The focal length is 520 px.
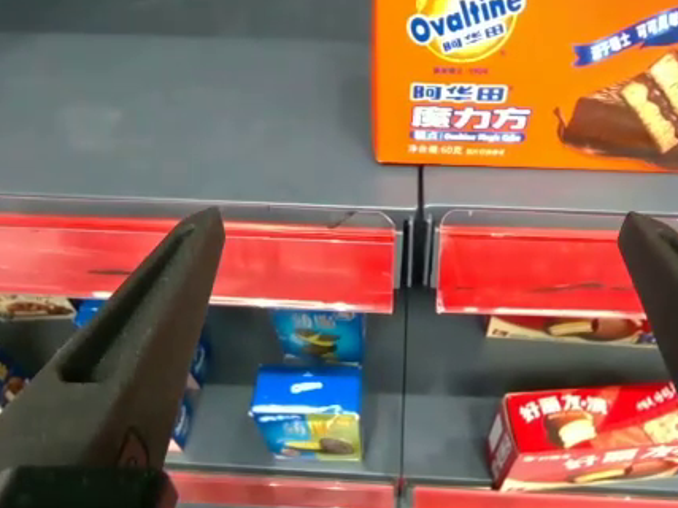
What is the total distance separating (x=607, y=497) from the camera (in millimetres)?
503

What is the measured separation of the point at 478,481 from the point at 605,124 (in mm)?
436

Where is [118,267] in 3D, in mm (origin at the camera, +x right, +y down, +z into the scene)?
(-99, 6, 244)

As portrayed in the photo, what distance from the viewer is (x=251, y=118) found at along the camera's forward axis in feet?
0.87

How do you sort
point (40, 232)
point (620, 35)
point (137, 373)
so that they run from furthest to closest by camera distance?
point (40, 232)
point (620, 35)
point (137, 373)

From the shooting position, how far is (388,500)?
553mm

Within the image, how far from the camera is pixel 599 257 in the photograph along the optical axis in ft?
0.69

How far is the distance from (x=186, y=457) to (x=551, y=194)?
489 millimetres

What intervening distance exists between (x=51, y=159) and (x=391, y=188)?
162mm

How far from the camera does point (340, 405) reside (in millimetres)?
477

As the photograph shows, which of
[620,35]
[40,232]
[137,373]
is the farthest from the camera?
[40,232]

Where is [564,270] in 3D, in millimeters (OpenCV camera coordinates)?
(98, 7, 217)

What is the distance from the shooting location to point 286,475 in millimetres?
549

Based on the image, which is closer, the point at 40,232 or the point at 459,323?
the point at 40,232

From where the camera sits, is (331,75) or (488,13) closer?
(488,13)

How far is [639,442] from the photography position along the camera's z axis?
446 millimetres

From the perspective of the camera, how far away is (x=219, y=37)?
311 mm

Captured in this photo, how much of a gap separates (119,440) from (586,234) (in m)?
0.19

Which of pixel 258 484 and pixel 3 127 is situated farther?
pixel 258 484

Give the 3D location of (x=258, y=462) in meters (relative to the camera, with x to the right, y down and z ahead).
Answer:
(-0.083, 0.217, 0.554)

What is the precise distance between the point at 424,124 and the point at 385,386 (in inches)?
17.05

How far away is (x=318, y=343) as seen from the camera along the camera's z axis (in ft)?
1.92

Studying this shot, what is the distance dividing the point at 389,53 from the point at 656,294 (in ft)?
0.44
